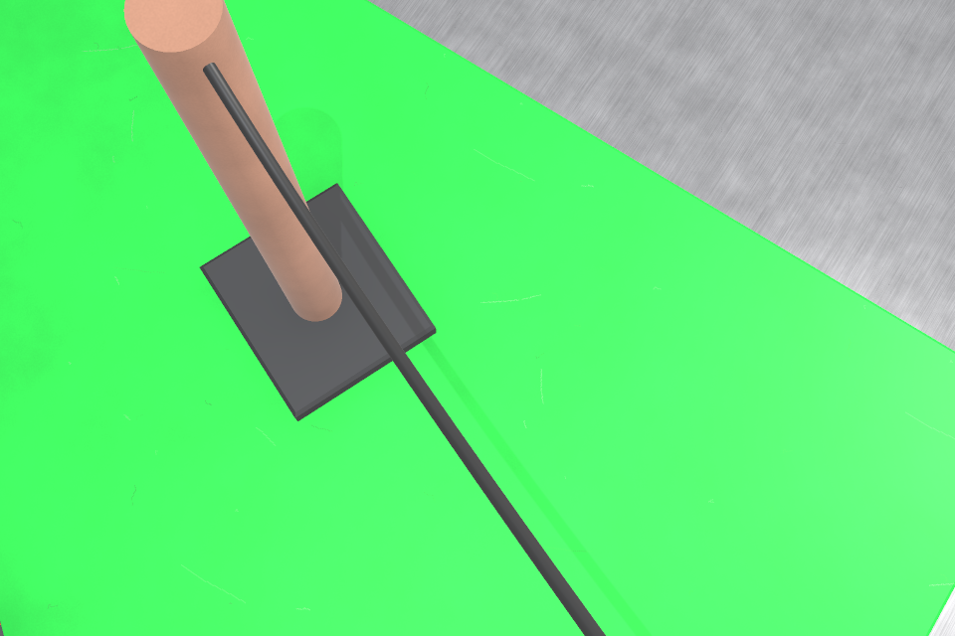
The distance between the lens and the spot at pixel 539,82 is 156 cm.
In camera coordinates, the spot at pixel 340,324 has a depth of 63 cm.
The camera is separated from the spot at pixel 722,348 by 64 cm.
